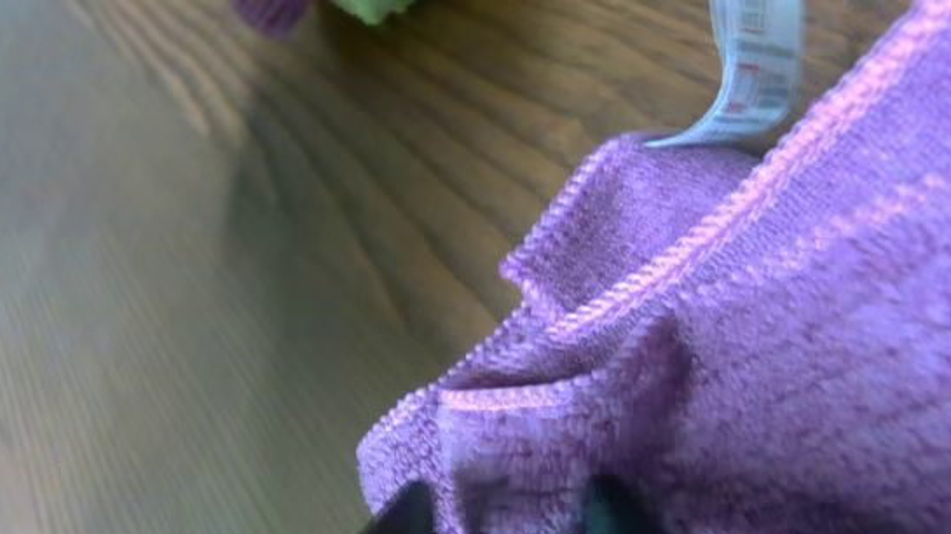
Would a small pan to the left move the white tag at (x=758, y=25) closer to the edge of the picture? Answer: yes
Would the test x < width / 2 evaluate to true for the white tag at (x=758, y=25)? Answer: no
